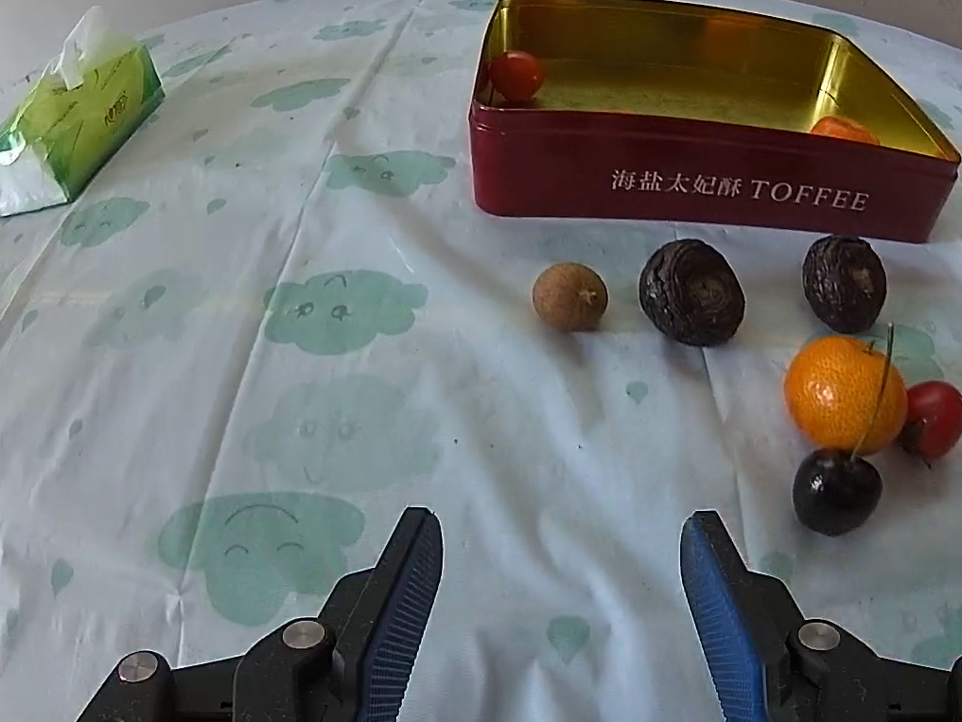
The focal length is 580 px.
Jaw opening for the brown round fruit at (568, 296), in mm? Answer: 26
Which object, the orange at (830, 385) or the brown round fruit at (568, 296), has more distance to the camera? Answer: brown round fruit
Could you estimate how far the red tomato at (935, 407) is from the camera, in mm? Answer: 165
